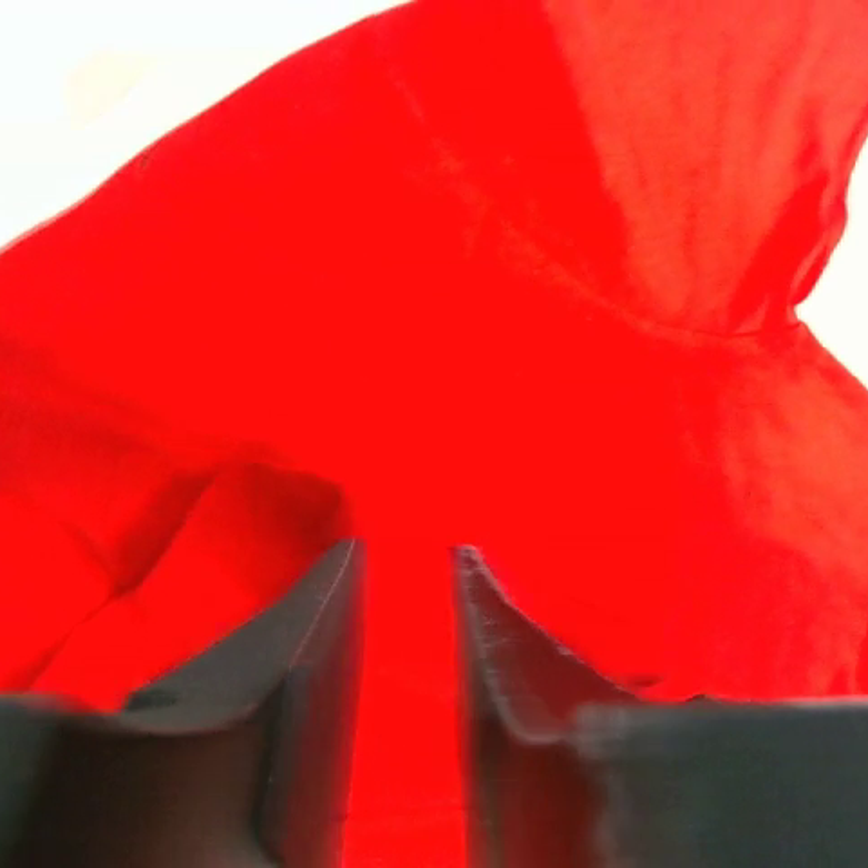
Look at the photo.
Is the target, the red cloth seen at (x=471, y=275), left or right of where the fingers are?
Right.
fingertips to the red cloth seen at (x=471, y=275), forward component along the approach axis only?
Approximately 10.0cm.
